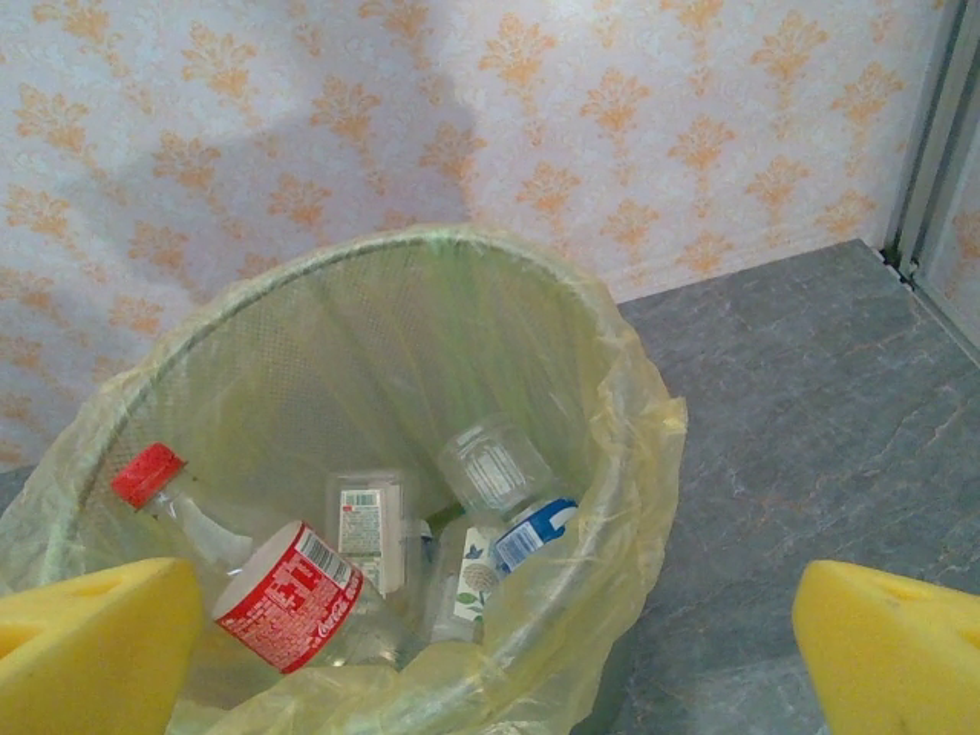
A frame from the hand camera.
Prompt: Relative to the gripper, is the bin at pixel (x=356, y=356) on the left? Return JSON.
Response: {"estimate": true}

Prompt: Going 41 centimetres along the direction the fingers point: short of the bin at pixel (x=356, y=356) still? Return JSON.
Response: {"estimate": false}

